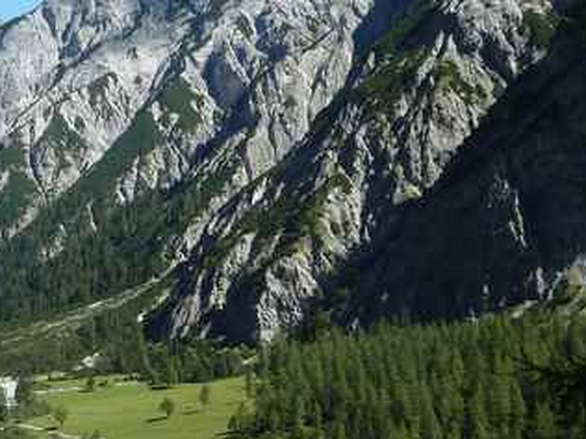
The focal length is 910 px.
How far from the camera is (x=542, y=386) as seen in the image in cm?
1282

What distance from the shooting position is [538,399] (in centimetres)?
1260

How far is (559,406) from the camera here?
12.6 metres

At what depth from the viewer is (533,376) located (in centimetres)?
1261

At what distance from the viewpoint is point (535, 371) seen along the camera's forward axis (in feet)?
40.9

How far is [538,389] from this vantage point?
513 inches
